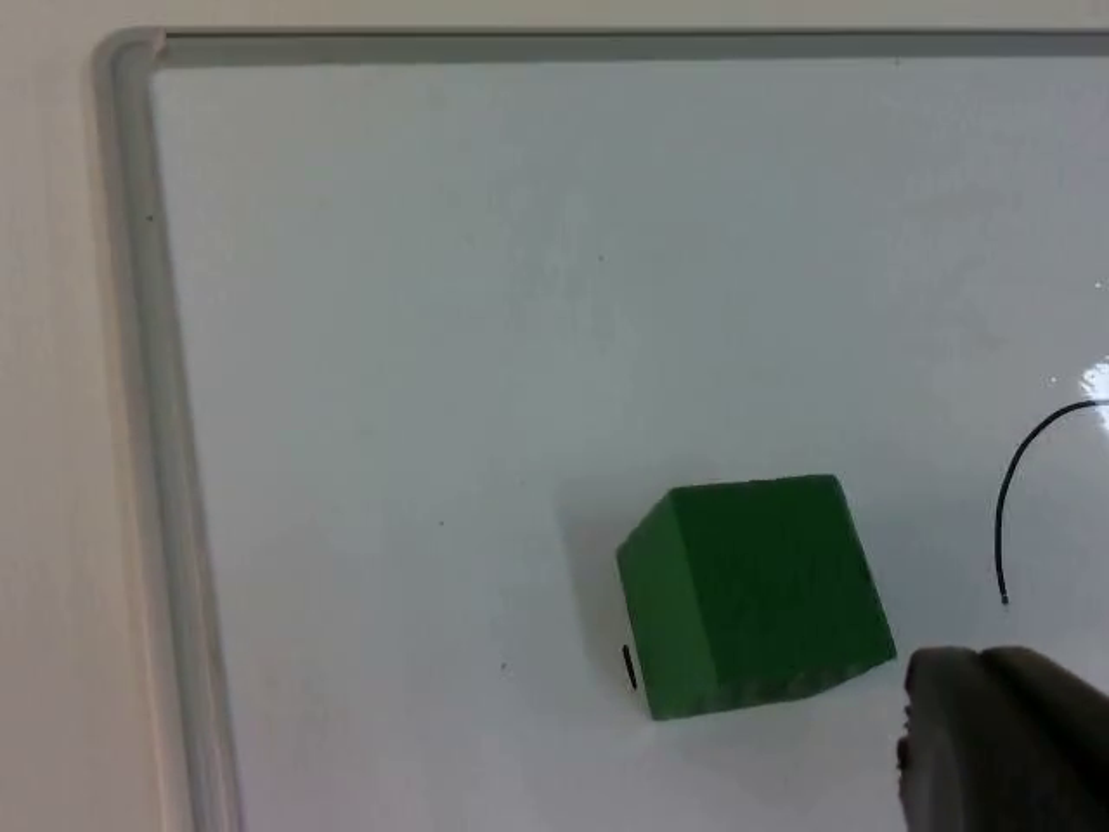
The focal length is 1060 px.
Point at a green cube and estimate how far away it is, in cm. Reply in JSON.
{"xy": [754, 591], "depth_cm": 26.7}
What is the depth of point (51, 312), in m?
0.319
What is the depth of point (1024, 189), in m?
0.442
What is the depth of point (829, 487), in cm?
28.4
